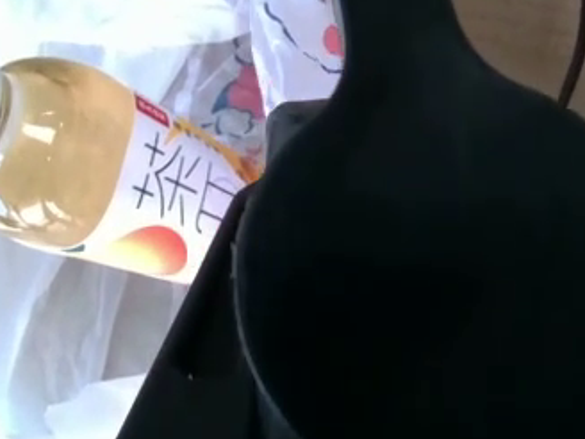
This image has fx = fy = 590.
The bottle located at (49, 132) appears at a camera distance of 18.3 cm.
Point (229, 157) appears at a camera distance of 23.9 cm.
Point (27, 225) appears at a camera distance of 19.0 cm.
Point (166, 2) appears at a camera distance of 29.7 cm.
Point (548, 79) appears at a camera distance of 25.8 cm.
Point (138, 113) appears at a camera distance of 19.9 cm.
